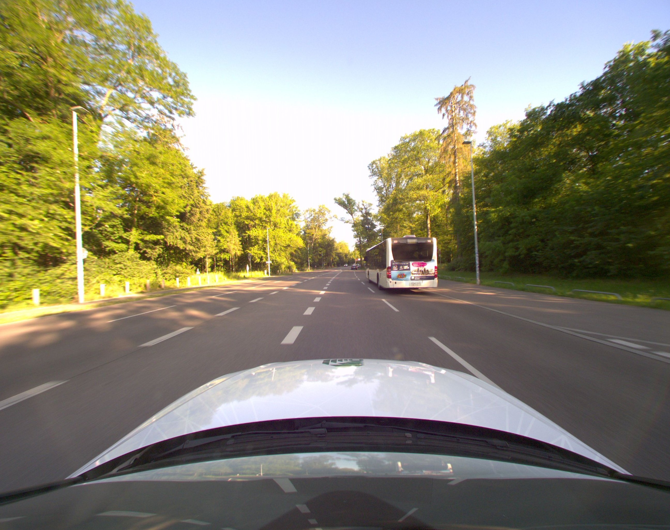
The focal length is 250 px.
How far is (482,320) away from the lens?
668 centimetres

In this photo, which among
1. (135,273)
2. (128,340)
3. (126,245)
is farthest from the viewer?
(126,245)

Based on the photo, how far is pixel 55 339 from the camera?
567 cm

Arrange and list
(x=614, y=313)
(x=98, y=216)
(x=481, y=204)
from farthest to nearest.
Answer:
(x=481, y=204) → (x=98, y=216) → (x=614, y=313)

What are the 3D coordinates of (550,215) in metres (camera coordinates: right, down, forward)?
(14.19, -3.19, 16.90)

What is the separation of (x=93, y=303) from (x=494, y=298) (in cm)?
1903

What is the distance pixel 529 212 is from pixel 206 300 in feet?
74.3

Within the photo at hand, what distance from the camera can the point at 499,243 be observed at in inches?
778

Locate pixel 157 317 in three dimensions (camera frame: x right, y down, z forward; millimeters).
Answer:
(-5671, 1648, 7796)

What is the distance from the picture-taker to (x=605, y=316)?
22.4ft

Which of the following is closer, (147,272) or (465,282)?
(465,282)

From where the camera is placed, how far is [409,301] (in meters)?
10.4

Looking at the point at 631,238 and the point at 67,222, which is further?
the point at 67,222

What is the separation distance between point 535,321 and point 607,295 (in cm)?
640

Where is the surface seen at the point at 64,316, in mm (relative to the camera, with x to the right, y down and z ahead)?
(-9286, 1753, 8453)

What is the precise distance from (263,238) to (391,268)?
134 ft

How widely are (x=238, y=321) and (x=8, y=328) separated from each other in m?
6.06

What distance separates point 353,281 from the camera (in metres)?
23.5

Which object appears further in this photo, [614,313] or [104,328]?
[614,313]

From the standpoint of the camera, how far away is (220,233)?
51.7m

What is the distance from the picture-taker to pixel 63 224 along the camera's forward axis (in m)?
13.9

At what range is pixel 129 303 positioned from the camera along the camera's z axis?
1145 cm

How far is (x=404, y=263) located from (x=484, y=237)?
15.0 m
